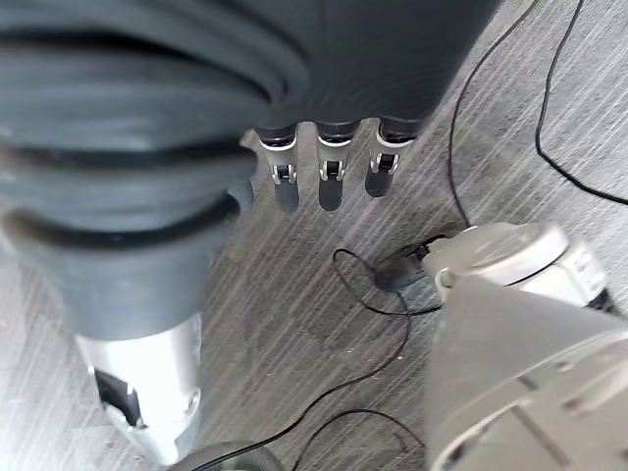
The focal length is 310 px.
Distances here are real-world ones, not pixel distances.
The straight-line distance between point (545, 176) and point (493, 221) is 3.7 inches.
For point (311, 324) versus point (545, 176), closer to the camera is point (545, 176).
From the lens, point (67, 426) is about 34.4 inches away.
Between point (558, 331) and point (428, 189), the nearer to the camera turns out to be point (558, 331).
From the viewpoint of this photo, point (359, 35) is 2.5 inches away.
The z-distance from the camera to point (493, 221) is 20.0 inches.
A straight line from point (428, 189) to point (558, 331) would be 16.8 inches long.
The estimated distance from point (359, 35) to point (311, 324) is 24.9 inches.
